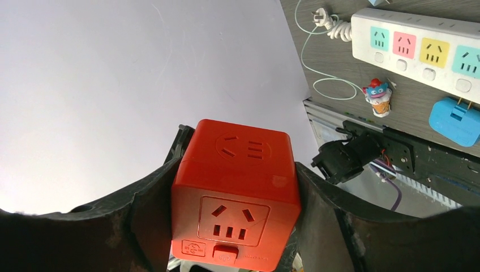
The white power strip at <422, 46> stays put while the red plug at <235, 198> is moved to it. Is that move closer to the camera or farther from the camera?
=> farther
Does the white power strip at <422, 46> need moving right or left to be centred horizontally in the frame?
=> left
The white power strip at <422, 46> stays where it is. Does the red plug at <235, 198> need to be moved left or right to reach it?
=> right
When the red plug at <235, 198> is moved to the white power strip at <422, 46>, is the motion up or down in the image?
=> up
